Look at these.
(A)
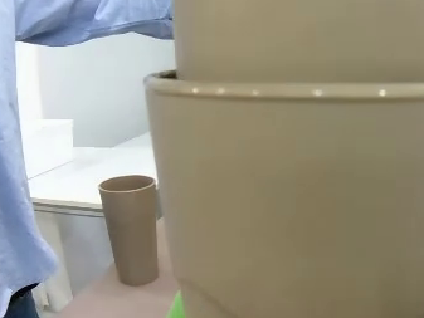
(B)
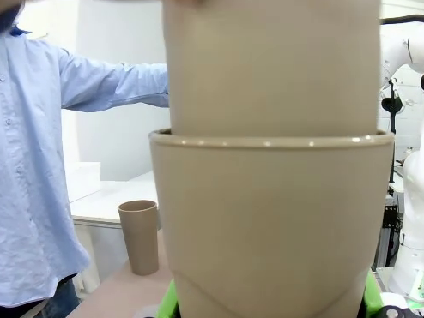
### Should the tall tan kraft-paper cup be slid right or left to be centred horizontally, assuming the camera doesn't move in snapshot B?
right

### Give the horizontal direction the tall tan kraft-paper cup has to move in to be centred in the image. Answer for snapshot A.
right

